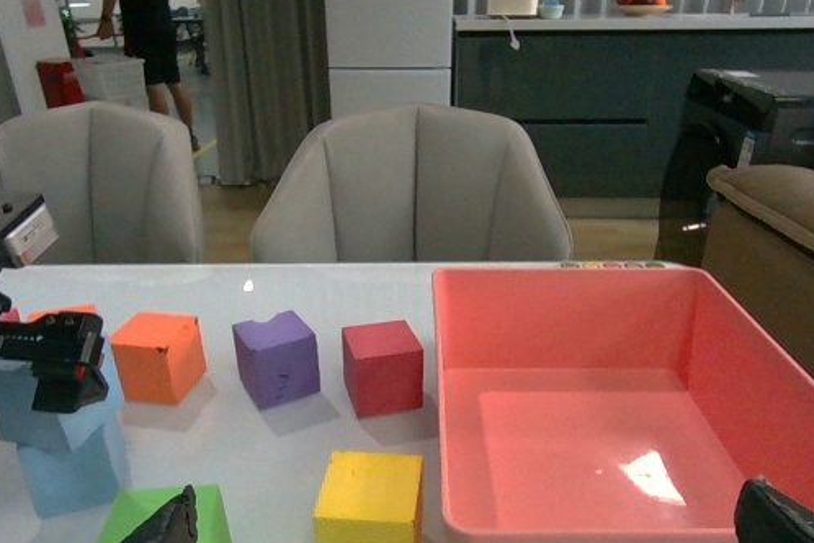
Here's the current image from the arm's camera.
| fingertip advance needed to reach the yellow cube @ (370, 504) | 21.3 cm |
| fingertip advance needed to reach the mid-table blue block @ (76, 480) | 27.6 cm |
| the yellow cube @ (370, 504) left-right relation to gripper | left |
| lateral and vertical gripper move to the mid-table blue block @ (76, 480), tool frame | 22.9 cm to the left, then 23.6 cm down |
